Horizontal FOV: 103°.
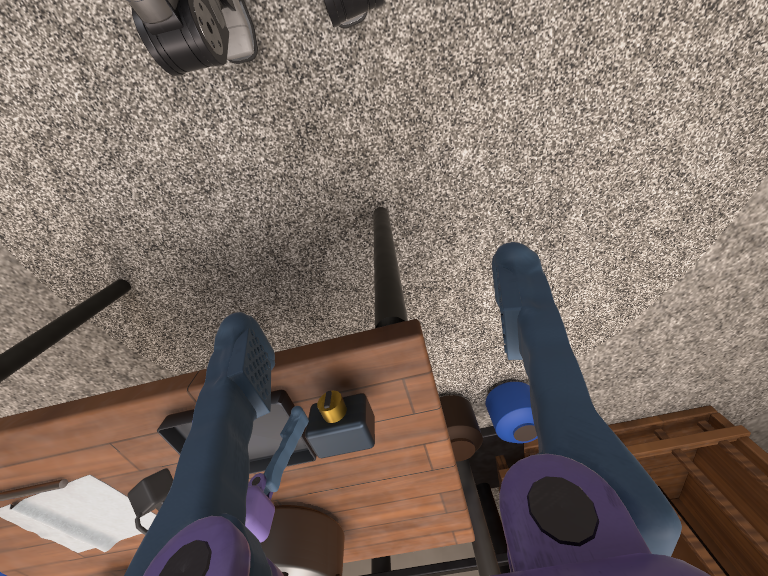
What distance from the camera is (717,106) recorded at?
1027 millimetres

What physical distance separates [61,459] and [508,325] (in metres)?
0.863

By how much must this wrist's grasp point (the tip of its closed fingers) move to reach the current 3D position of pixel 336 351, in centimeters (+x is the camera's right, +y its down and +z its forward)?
(-7.1, 9.3, 35.1)

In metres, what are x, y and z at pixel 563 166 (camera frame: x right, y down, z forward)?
(0.642, -0.435, 1.102)

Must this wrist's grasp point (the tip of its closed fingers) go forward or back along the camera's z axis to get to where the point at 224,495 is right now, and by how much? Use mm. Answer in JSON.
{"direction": "back", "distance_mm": 63}

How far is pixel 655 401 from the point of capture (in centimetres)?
172.8

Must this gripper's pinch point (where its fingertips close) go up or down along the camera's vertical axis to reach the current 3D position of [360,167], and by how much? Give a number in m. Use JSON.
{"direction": "up", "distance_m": 0.430}

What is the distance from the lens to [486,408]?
170.7 centimetres

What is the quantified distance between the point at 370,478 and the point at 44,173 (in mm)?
1442

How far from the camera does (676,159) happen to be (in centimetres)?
110.4

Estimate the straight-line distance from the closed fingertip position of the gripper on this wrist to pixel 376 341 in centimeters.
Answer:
35.4

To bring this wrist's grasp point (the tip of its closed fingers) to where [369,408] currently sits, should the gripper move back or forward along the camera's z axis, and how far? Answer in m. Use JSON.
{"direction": "forward", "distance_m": 0.330}

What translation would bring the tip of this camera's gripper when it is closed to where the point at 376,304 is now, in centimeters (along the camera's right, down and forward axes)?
(-1.0, 2.3, 44.1)

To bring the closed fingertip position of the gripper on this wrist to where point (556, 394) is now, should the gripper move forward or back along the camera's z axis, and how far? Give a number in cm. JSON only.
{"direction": "back", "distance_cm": 6.9}

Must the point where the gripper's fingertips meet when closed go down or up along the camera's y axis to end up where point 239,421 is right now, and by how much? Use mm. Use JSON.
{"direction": "down", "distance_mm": 34}

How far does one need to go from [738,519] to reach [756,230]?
1.238 metres

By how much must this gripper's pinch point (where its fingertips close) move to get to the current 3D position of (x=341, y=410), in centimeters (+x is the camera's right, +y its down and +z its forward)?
(-5.6, 16.4, 29.6)

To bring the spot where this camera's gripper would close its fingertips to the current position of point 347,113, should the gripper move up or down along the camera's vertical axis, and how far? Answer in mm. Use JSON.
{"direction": "up", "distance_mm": 574}

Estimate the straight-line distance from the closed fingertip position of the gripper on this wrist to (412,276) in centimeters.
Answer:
116.7

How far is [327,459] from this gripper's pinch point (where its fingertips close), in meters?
0.586
